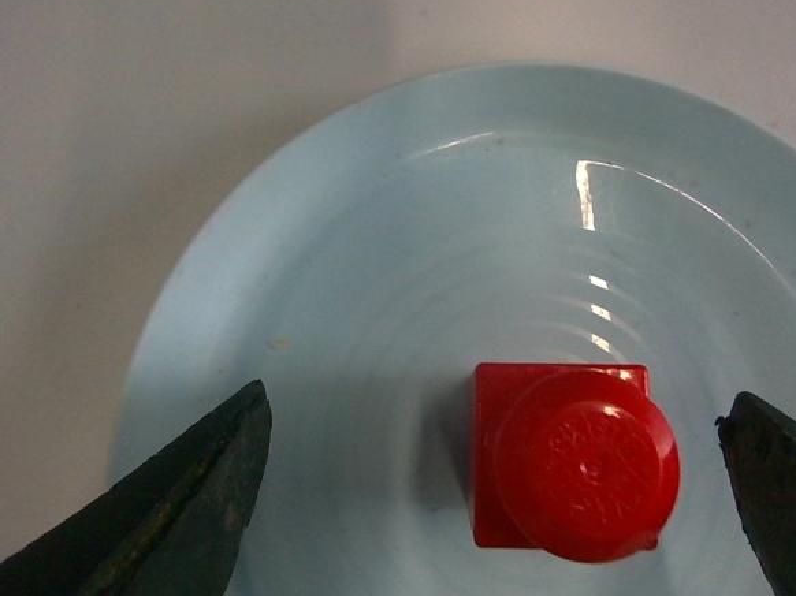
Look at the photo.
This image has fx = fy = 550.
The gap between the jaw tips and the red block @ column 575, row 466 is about 0.03 meters.
